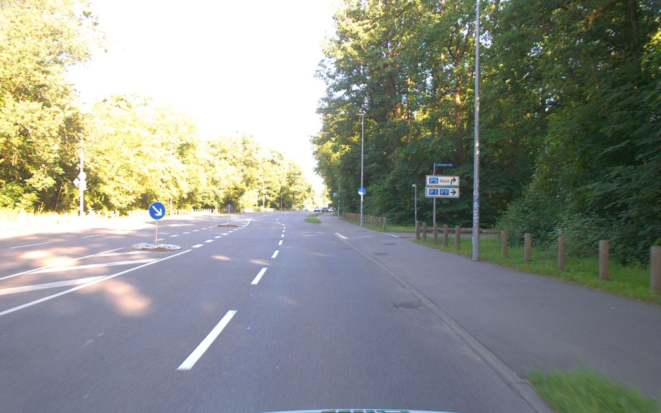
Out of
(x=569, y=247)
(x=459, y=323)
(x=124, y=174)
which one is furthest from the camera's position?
(x=124, y=174)

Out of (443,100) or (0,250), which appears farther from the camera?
(443,100)

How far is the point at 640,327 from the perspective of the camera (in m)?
7.22

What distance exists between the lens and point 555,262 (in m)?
13.3

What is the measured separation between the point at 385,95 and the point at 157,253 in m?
30.6

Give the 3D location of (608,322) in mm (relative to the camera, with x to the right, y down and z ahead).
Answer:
(3665, 1532, 7472)

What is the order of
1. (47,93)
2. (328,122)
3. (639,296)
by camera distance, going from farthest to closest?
(328,122) > (47,93) > (639,296)

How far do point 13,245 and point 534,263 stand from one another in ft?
55.3

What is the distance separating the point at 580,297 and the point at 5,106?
4161 centimetres

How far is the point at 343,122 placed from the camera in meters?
55.6

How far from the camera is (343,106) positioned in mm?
54878

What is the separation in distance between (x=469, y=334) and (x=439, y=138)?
3187cm

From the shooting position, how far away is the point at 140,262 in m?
14.9

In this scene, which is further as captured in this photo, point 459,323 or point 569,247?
point 569,247

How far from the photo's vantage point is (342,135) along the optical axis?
57022mm

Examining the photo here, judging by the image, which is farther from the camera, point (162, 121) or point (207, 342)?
point (162, 121)

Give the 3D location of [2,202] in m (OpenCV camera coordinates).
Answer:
(-22.52, -0.07, 37.52)

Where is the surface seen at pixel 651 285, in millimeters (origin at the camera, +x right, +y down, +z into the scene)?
(5490, 1370, 9678)

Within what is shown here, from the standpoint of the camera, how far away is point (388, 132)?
154ft

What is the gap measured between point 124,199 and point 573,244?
45426 mm

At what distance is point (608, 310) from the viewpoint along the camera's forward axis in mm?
8300

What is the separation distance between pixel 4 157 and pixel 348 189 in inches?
1502

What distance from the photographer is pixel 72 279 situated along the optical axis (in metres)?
11.3
